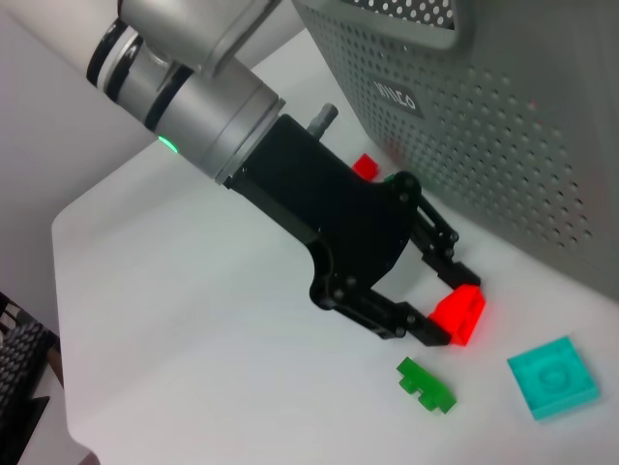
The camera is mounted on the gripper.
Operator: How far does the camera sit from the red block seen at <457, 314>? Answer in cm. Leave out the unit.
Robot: 33
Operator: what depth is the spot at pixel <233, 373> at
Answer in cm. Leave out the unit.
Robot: 40
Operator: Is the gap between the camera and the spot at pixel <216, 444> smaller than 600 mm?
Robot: Yes
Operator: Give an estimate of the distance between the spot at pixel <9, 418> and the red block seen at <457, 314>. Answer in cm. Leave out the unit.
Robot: 75
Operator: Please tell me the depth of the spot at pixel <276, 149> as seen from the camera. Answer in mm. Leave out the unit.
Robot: 268
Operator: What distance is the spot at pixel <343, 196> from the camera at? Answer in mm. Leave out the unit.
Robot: 282
